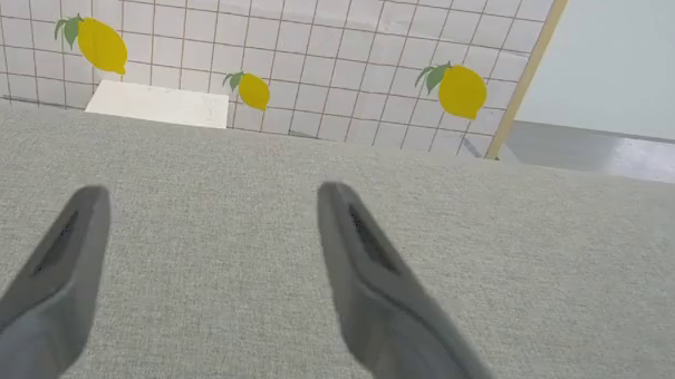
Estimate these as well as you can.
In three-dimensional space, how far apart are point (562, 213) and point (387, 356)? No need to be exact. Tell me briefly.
The segment joining point (562, 213) and point (387, 356) has a length of 332 millimetres.
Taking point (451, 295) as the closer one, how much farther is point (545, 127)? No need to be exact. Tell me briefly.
Compared with point (451, 295), point (545, 127) is farther from the lens by 975 millimetres.
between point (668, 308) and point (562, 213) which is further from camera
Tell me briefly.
Between point (668, 308) and point (562, 213), the object deeper in the scene is point (562, 213).
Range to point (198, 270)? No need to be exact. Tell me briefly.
The estimated depth of point (198, 270) from the camera is 258 millimetres.
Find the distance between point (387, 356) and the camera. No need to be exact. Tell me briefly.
Relative to the camera, point (387, 356) sits at a depth of 82 millimetres.
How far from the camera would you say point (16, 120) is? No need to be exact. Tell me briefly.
The depth of point (16, 120) is 341 millimetres.
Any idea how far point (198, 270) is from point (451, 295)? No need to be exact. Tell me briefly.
Between point (198, 270) and point (451, 295), the distance is 123 millimetres.
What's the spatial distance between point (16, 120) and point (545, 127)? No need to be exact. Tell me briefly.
distance from point (16, 120) to point (545, 127) is roughly 1125 millimetres
